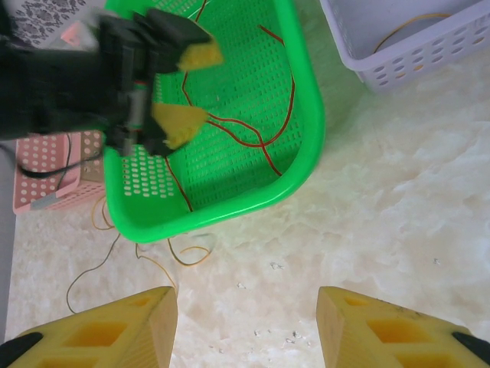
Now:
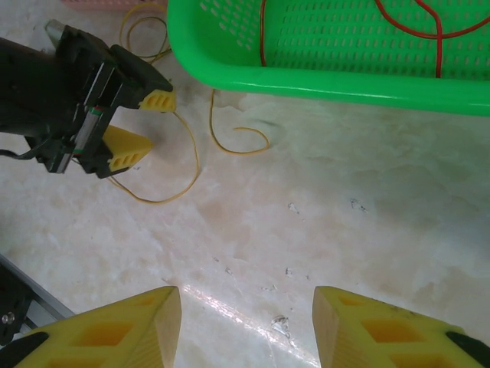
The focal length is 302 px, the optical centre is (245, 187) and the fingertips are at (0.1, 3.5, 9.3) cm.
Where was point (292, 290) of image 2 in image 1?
[264, 346]
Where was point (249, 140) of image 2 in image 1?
[198, 252]
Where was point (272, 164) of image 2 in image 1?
[218, 261]
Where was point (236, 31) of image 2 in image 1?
[157, 190]
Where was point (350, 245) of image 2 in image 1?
[283, 295]
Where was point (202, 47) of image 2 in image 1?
[133, 220]
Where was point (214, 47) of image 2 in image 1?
[143, 214]
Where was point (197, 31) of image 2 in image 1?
[128, 211]
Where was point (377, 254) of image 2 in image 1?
[301, 293]
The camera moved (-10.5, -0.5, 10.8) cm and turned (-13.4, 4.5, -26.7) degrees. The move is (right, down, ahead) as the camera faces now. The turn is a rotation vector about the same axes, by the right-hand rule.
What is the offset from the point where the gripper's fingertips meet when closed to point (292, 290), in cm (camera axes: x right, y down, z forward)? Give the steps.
Same point in image 1: (264, 346)
Lens distortion: small
With the camera's turn undone = (264, 346) rotated by (13.4, -4.5, 26.7) degrees = (188, 255)
Parallax in x = 188 - 292 = -104 px
Pixels from centre = 188 - 245 = -57 px
Depth = (focal length * move right - pixels from centre * move ahead) / parallax = (302 * (-10.5) - (-57) * 10.8) / (-104) = (-3171 - (-615.6)) / (-104) = -2555.4 / (-104) = 24.6 cm
Right of the camera = (x - centre x) * depth / focal length = (292 - 245) * 24.6 / 302 = 3.8 cm
Down from the camera = (y - centre y) * depth / focal length = (290 - 187) * 24.6 / 302 = 8.4 cm
From the fingertips = (right, down, depth) - fingertips = (3.8, 8.4, 24.6) - (0.1, 3.5, 9.3) = (3.7, 4.9, 15.3) cm
Between the fingers? no
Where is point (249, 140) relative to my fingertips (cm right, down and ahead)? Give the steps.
Same point in image 1: (198, 252)
Lens distortion: small
With the camera's turn undone = (198, 252) rotated by (13.4, -4.5, 26.7) degrees = (167, 150)
Parallax in x = 167 - 249 = -82 px
Pixels from centre = 167 - 245 = -78 px
Depth = (focal length * move right - pixels from centre * move ahead) / parallax = (302 * (-10.5) - (-78) * 10.8) / (-82) = (-3171 - (-842.4)) / (-82) = -2328.6 / (-82) = 28.4 cm
Right of the camera = (x - centre x) * depth / focal length = (249 - 245) * 28.4 / 302 = 0.4 cm
Down from the camera = (y - centre y) * depth / focal length = (140 - 187) * 28.4 / 302 = -4.4 cm
From the fingertips = (right, down, depth) - fingertips = (0.4, -4.4, 28.4) - (0.1, 3.5, 9.3) = (0.3, -7.9, 19.1) cm
Between the fingers? no
